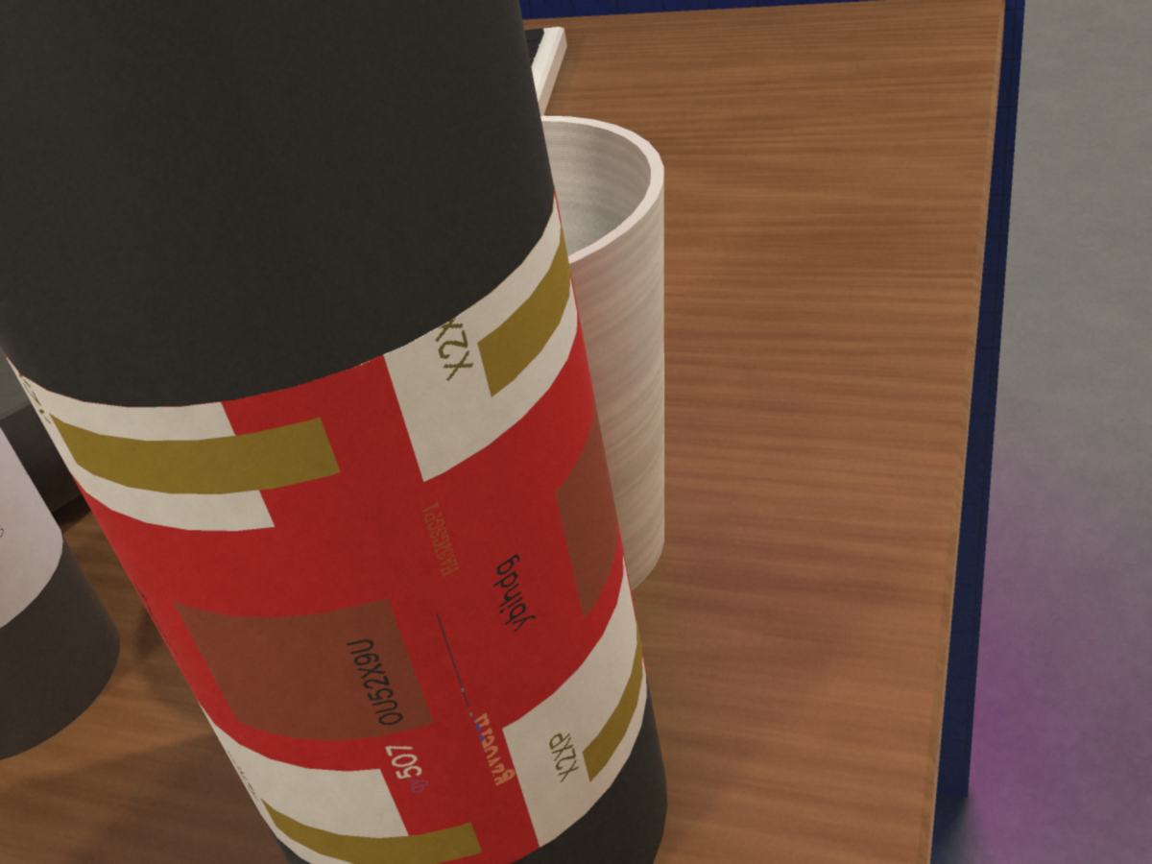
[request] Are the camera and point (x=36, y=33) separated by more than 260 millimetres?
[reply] no
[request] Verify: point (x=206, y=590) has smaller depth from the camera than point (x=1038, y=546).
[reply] yes
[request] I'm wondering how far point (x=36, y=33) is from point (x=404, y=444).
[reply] 68 millimetres
